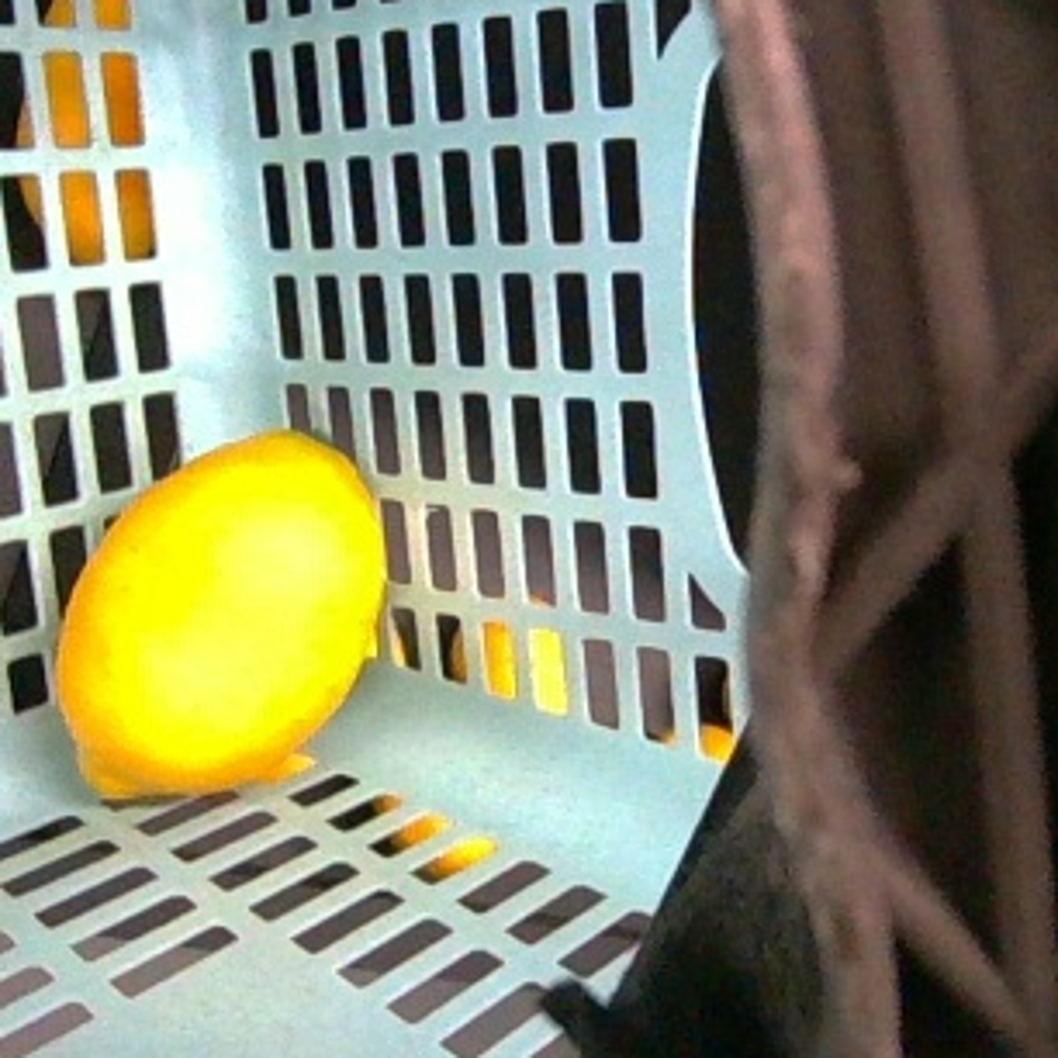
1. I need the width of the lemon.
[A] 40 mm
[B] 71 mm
[B]
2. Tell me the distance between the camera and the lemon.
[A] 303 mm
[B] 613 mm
[A]
